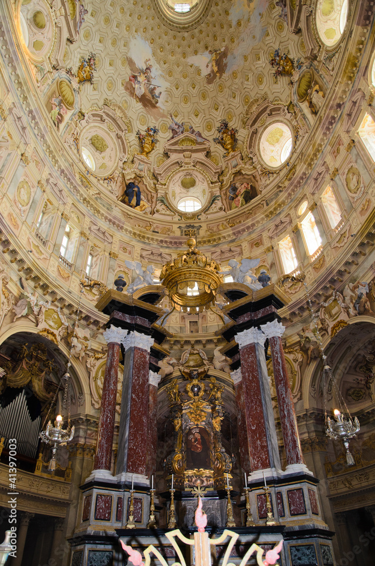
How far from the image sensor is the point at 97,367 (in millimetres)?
15906

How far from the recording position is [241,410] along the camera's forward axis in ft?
37.8

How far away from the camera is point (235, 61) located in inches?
905

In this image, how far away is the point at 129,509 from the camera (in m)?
7.93

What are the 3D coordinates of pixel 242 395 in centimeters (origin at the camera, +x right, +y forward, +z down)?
(159, 1162, 323)

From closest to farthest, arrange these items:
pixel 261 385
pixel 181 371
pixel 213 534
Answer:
pixel 213 534 → pixel 261 385 → pixel 181 371

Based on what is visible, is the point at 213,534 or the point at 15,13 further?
the point at 15,13

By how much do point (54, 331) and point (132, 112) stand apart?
48.0 feet

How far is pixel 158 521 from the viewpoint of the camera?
11031 millimetres

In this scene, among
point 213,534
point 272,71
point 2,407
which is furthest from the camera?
point 272,71

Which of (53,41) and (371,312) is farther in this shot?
(53,41)

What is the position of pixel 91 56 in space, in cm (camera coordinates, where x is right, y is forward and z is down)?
(-491, 2069, -1158)

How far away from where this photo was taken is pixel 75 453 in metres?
14.4

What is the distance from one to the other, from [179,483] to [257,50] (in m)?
21.2

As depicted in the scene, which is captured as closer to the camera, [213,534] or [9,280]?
[213,534]

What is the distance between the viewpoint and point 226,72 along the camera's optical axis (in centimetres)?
2358

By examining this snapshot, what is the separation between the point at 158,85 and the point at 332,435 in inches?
857

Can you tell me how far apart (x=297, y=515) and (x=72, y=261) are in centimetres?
1288

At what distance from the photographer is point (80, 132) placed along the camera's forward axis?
2031 centimetres

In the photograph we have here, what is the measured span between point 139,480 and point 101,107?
63.0ft

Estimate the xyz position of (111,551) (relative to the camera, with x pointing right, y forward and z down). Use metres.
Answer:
(-1.38, 7.40, 4.91)

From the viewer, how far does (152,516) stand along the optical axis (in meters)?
7.94

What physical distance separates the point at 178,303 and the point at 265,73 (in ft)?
50.9
